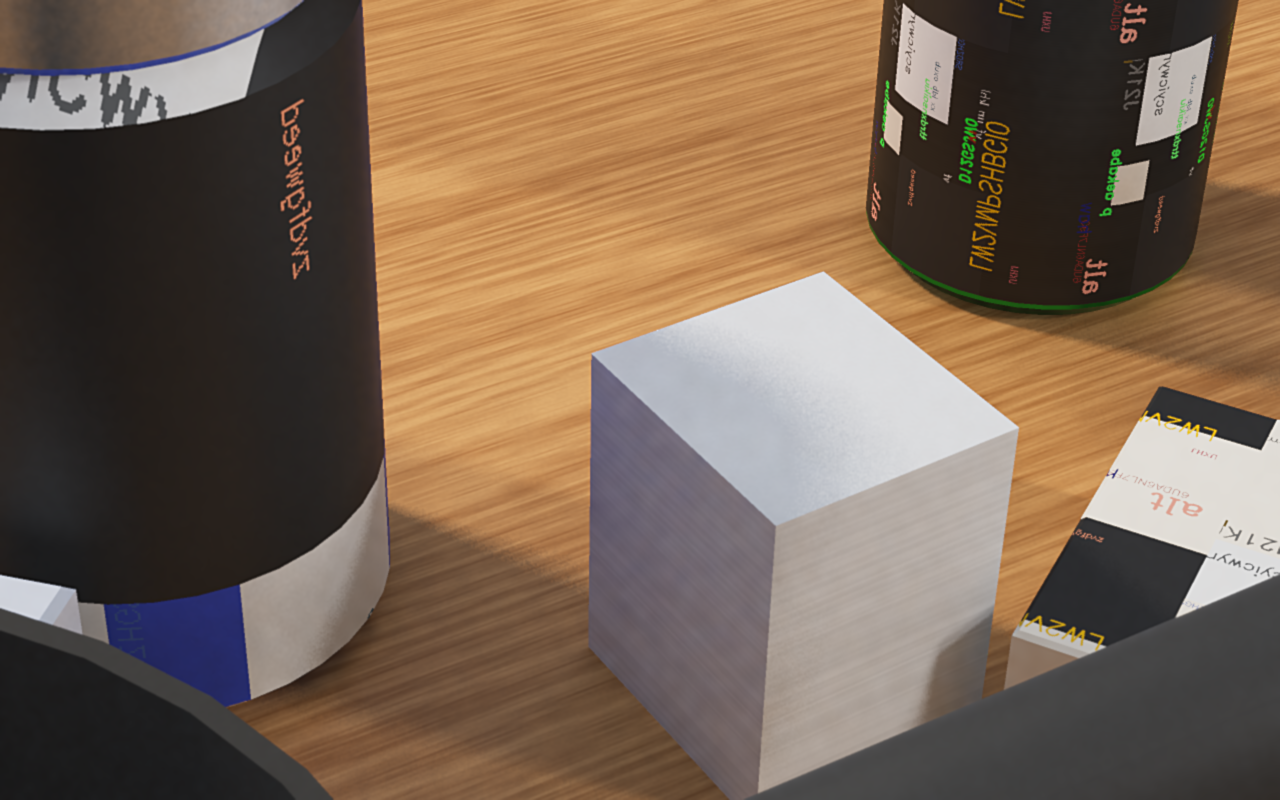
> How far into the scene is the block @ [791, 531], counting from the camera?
Approximately 33.9 centimetres.
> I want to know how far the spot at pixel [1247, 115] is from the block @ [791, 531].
Approximately 24.9 centimetres.
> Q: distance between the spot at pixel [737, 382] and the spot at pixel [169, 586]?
Approximately 8.8 centimetres.
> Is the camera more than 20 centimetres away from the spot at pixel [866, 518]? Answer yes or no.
Yes.
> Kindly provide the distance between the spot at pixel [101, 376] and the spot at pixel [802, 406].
Approximately 9.9 centimetres.
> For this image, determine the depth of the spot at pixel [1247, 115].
Approximately 54.6 centimetres.
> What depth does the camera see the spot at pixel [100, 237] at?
Approximately 32.8 centimetres.
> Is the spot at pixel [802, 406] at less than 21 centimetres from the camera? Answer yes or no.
No.
